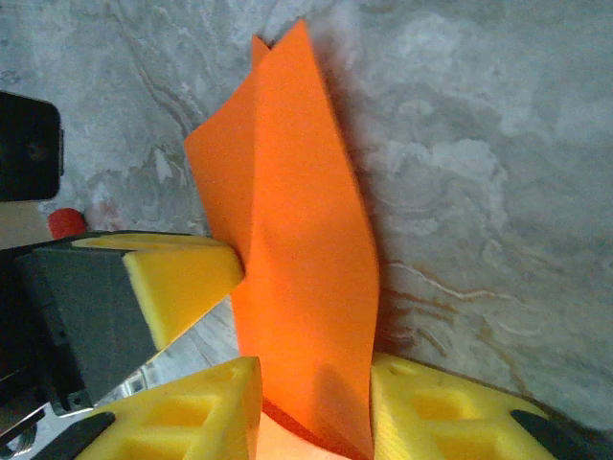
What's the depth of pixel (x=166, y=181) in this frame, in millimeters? ~195 mm
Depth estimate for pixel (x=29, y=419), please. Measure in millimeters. ~139 mm
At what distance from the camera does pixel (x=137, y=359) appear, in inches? ~5.0 in
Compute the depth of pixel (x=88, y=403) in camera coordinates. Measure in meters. ~0.138 m
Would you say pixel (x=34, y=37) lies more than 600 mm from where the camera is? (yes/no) no
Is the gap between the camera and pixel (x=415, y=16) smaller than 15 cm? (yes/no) yes
